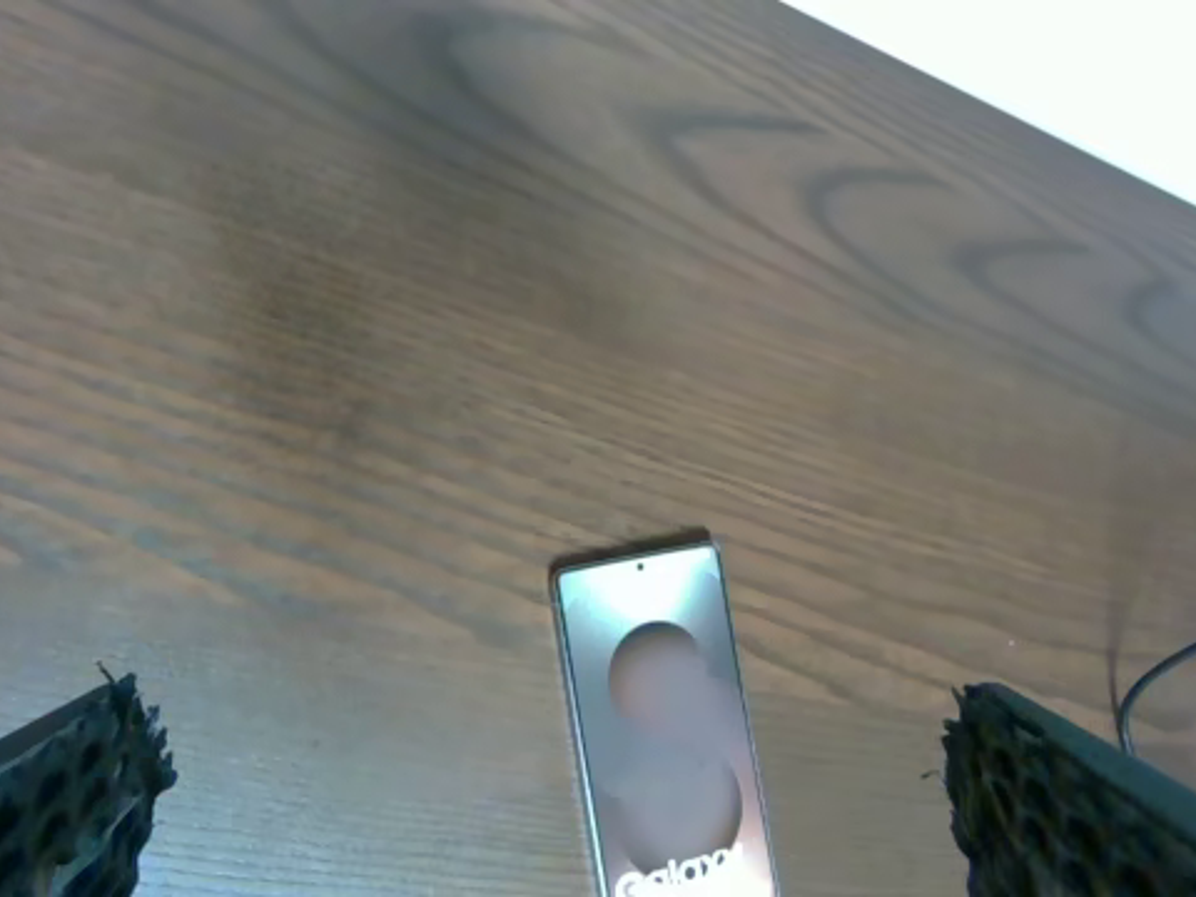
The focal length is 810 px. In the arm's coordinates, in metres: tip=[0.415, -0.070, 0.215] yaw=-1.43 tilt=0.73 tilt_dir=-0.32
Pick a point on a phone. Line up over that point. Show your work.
Phone: at (671, 786)
Going straight down, the gripper lands at: (310, 642)
Offset right in the image ~ 0.149 m
Offset up in the image ~ -0.061 m
Image right, in the arm's axes = (cos(yaw), sin(yaw)) = (cos(-1.43), sin(-1.43)) = (0.140, -0.990)
Image up, in the arm's axes = (-sin(yaw), cos(yaw)) = (0.990, 0.140)
Move = offset right * image right + offset up * image up = 0.149 * (0.140, -0.990) + (-0.061) * (0.990, 0.140) = (-0.040, -0.156) m
New position = tip + move = (0.415, -0.070) + (-0.040, -0.156) = (0.375, -0.226) m
Distance to move = sqrt((-0.040)**2 + (-0.156)**2) = 0.161 m
Lined up already (within 0.02 m)? 0.161 >= 0.02, so no
